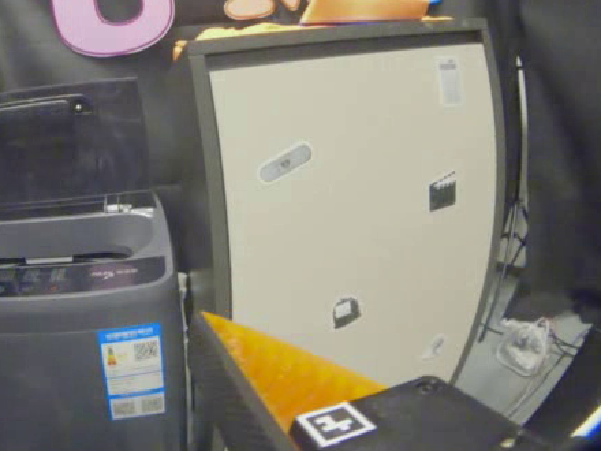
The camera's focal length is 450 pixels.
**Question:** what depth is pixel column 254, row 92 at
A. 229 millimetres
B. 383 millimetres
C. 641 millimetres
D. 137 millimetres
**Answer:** B

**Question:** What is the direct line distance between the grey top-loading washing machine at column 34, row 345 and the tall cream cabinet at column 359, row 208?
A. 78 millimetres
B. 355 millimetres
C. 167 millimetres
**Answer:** B

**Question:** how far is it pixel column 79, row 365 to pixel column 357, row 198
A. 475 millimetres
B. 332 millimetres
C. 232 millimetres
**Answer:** B

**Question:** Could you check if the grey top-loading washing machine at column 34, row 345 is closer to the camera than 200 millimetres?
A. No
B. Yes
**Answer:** A

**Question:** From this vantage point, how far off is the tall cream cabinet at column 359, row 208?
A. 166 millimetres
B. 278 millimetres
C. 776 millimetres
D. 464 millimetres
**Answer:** D

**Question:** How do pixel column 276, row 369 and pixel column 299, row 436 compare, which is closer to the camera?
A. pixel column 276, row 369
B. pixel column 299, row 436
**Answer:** B

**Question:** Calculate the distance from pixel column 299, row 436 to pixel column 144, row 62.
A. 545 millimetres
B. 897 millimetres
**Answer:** B

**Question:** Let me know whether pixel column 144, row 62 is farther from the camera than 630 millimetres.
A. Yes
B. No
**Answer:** A

